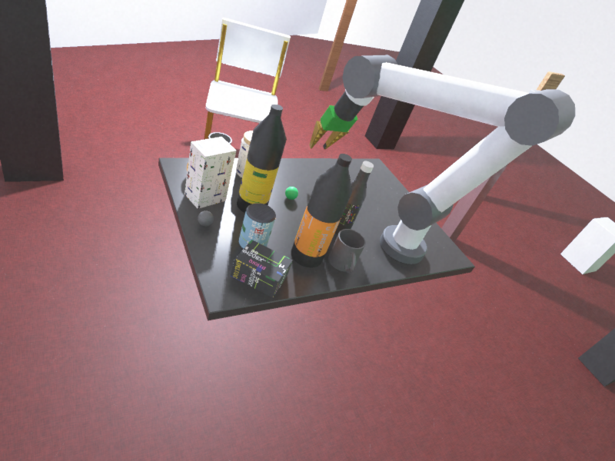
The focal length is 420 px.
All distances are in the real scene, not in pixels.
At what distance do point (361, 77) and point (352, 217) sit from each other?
0.371m

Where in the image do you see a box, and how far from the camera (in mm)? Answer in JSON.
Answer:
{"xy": [209, 171], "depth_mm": 1080}

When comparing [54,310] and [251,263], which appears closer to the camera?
[251,263]

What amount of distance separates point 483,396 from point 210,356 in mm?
1324

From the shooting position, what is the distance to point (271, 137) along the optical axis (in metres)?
1.038

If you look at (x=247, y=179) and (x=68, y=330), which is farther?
(x=68, y=330)

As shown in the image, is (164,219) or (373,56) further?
(164,219)

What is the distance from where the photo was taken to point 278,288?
100.6cm

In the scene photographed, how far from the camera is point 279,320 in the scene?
204.9 centimetres

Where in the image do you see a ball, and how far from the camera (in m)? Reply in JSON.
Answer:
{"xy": [205, 218], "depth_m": 1.073}

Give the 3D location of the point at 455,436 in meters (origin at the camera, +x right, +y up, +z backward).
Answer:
(0.648, -0.900, -1.852)

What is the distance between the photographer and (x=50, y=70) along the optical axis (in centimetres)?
194.8

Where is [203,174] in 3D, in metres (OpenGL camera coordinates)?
(-0.264, 0.141, -1.072)

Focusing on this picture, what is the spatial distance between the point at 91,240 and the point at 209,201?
1236 mm

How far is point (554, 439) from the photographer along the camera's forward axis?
6.516 feet

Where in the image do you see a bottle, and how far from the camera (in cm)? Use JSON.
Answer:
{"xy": [323, 213], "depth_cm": 98.2}

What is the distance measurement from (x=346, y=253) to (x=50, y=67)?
1739 mm

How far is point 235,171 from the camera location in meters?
1.322

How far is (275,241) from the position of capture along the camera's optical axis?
3.715 feet

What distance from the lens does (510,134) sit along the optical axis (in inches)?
35.55
